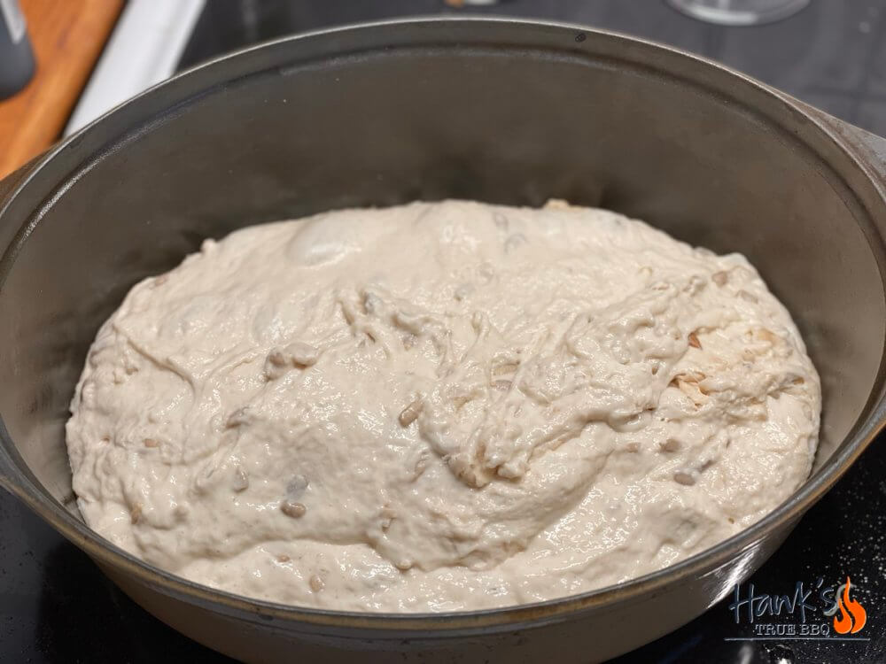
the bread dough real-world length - 0.27 m.
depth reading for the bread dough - 0.46 m.
